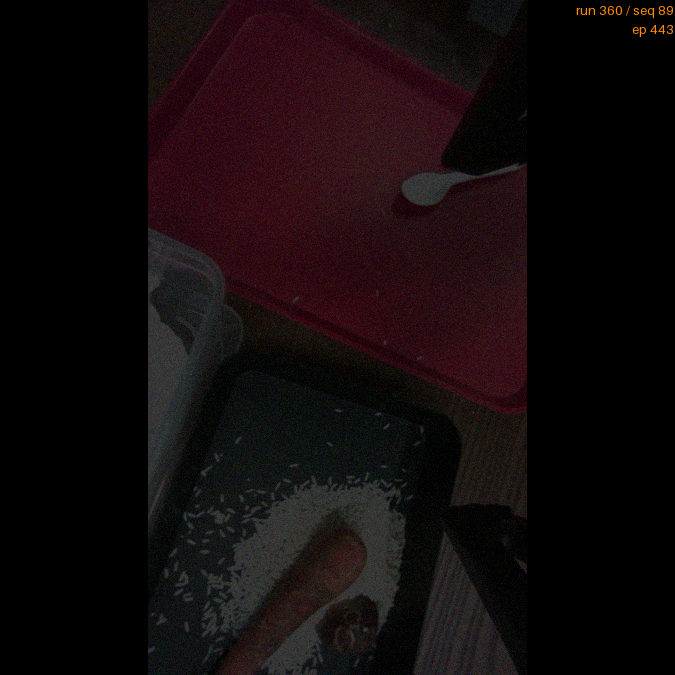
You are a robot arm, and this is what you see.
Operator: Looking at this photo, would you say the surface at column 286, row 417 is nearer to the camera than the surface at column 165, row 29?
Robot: Yep.
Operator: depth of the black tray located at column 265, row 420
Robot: Around 10.4 inches.
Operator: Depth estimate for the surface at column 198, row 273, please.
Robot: I'd say 7.1 inches.
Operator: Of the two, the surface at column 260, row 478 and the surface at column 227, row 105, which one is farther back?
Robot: The surface at column 227, row 105 lies farther out.
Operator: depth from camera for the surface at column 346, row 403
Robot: 11.0 inches.
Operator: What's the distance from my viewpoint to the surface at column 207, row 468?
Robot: 9.8 inches.
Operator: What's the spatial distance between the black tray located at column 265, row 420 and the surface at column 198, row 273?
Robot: roughly 5.1 inches
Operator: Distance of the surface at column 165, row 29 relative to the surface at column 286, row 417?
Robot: Close to 14.5 inches.
